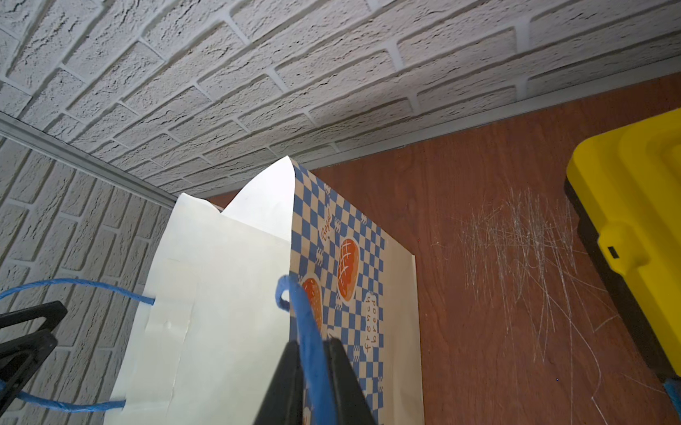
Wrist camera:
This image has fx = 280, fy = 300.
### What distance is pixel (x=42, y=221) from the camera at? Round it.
58cm

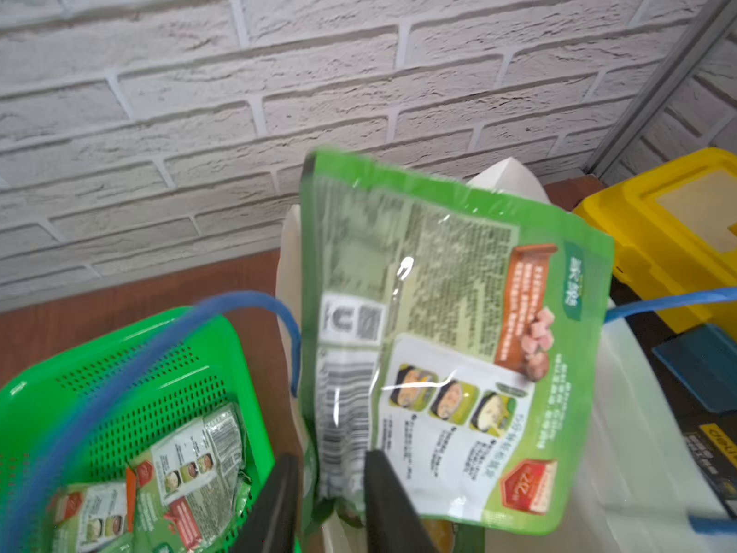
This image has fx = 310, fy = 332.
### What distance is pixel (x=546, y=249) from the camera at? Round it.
13cm

